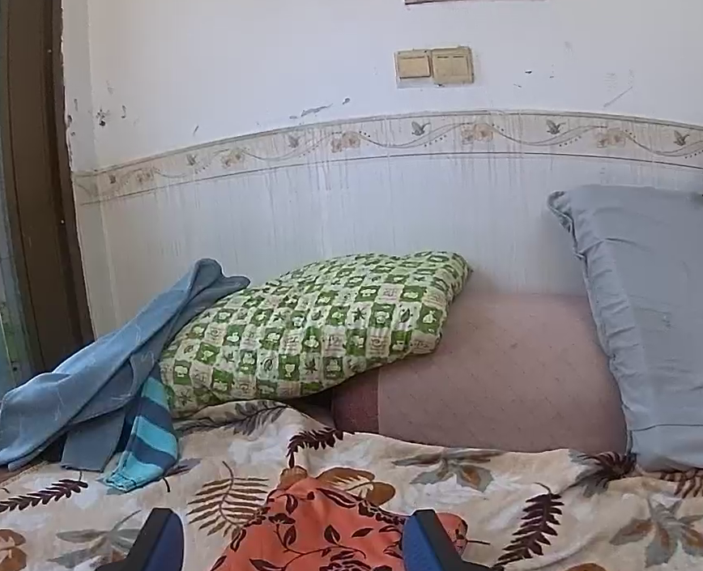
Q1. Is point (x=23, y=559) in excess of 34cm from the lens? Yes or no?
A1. yes

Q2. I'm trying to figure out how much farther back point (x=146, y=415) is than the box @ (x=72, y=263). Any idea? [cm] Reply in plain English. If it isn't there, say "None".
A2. None

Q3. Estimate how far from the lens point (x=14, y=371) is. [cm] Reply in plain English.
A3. Maybe 110.0cm.

